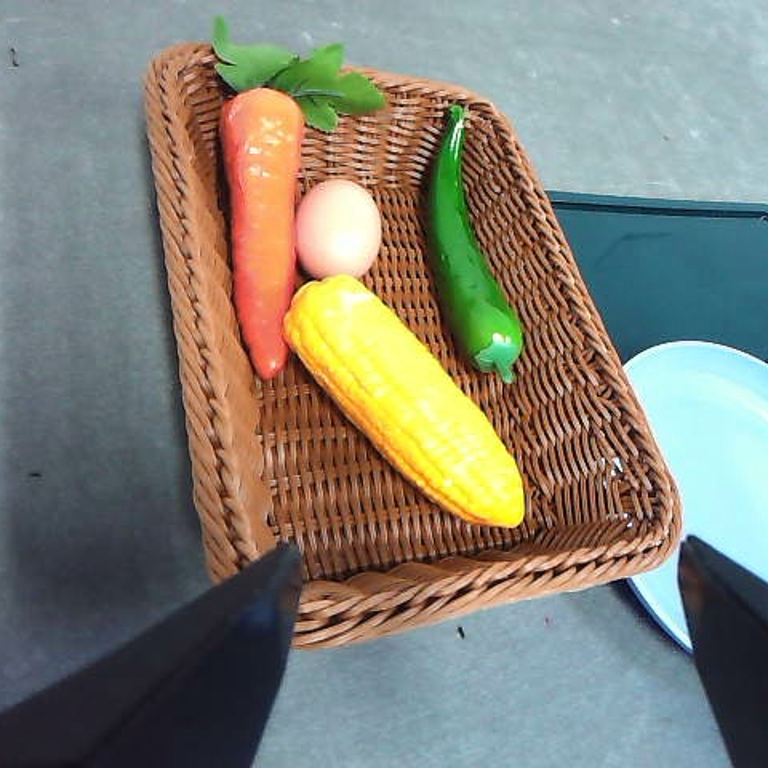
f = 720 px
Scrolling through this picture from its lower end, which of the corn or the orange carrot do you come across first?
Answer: The corn
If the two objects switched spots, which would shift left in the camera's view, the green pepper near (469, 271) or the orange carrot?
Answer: The green pepper
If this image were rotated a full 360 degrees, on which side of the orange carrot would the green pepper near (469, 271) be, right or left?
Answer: Right
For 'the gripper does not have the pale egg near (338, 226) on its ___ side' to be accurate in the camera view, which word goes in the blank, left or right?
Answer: Right
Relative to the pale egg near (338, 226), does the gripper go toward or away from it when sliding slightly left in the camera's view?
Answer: Toward
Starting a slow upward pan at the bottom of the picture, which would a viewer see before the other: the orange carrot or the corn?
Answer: The corn
